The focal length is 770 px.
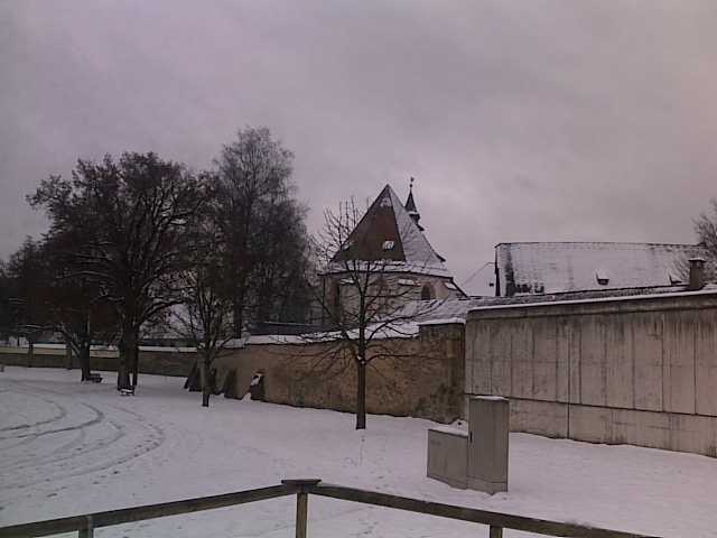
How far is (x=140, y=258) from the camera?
38.2 metres

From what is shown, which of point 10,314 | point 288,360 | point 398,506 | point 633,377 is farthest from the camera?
point 10,314

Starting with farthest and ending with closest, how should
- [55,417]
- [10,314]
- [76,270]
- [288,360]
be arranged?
1. [10,314]
2. [76,270]
3. [288,360]
4. [55,417]

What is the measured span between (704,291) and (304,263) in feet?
114

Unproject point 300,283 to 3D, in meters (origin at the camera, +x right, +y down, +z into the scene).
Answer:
(-3.45, 0.84, 46.25)

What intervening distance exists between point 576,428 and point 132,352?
1122 inches

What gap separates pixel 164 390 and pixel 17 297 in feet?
52.9

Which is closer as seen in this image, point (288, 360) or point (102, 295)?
point (288, 360)

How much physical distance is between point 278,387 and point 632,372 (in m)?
18.4

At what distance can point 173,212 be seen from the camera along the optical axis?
38.3 meters

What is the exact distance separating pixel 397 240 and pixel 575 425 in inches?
1364

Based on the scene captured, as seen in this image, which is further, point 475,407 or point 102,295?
point 102,295

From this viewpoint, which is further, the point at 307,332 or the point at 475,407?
the point at 307,332

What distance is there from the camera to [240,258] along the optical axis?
38406 mm

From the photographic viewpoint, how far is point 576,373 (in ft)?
56.1

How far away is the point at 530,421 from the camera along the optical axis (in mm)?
18266

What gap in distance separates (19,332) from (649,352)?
198 feet

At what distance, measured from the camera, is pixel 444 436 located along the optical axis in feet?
39.8

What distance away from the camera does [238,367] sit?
36969 millimetres

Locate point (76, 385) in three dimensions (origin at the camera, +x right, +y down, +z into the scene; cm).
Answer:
(-1481, 609, 4062)

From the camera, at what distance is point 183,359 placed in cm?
5747

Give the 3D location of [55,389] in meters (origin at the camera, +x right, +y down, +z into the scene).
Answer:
(-14.08, 5.59, 35.91)

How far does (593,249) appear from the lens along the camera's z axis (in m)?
46.1
